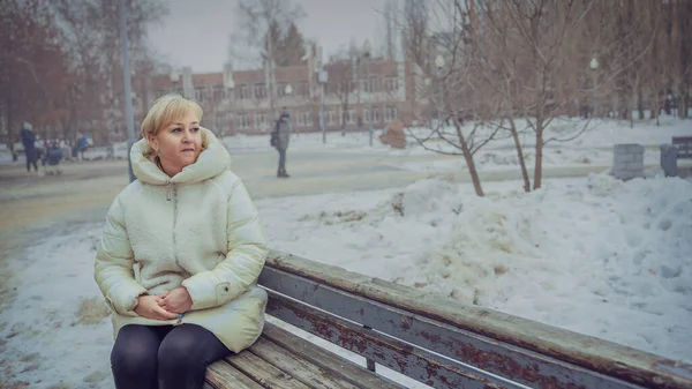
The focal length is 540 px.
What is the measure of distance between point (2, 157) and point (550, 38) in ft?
67.6

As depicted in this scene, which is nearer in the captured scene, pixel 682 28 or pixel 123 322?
pixel 123 322

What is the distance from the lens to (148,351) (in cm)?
221

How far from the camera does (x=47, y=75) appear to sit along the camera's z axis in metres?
21.7

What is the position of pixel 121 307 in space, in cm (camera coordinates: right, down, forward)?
(-95, 48, 227)

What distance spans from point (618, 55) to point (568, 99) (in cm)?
87

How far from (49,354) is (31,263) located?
3.14 m

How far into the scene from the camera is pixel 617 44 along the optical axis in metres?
7.40

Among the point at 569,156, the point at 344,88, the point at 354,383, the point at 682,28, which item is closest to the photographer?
the point at 354,383

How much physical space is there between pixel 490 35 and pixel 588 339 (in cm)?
693

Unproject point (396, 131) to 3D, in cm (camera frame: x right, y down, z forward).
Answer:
(247, -312, 2644)

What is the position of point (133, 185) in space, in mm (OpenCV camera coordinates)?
(-969, -42, 2449)

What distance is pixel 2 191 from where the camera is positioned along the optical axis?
1421 centimetres

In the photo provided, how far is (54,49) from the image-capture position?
21.8 m

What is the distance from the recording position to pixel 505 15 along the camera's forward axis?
7469mm

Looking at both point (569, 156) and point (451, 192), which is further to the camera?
point (569, 156)

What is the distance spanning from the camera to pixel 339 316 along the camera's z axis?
2.29 metres

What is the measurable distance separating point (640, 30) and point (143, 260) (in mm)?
6993

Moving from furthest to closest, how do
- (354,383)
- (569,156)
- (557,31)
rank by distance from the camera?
1. (569,156)
2. (557,31)
3. (354,383)

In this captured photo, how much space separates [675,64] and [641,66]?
1243 millimetres

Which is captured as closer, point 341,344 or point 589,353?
point 589,353

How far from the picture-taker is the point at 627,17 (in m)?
7.16

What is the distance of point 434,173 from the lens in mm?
14055
